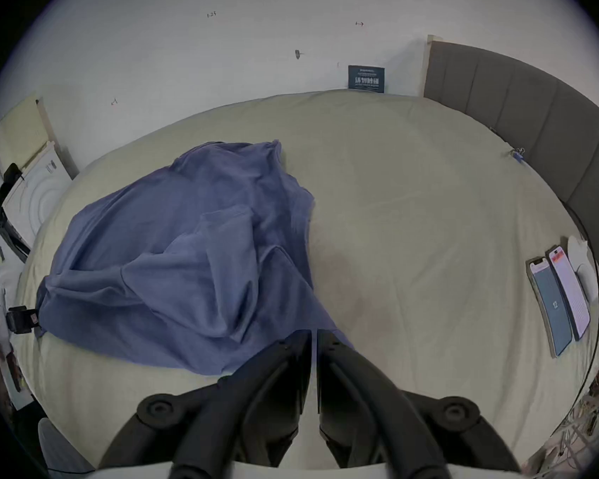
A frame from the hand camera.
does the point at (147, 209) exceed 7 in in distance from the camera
Yep
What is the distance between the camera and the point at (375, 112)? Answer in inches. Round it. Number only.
18
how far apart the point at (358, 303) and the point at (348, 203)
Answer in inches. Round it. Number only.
5
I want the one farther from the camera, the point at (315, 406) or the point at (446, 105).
point at (446, 105)
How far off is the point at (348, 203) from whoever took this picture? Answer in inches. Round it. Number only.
9
